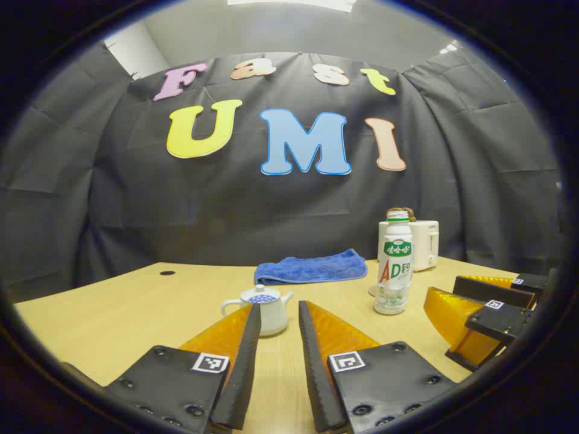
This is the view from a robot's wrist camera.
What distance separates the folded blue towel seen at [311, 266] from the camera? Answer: 57.7 centimeters
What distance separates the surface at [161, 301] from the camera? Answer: 33.7 centimeters
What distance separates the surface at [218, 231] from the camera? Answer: 69.6 centimeters
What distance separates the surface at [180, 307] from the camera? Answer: 32.6 centimeters
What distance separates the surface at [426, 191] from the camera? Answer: 75.5 centimeters
